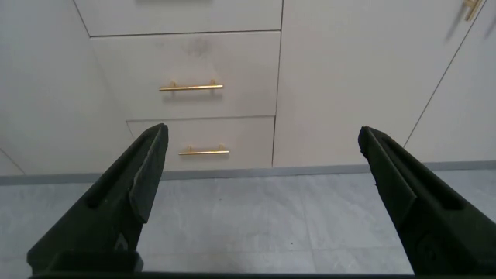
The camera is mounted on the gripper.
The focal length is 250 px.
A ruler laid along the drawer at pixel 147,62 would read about 16.0 inches.
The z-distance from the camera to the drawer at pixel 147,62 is 22.6 inches.
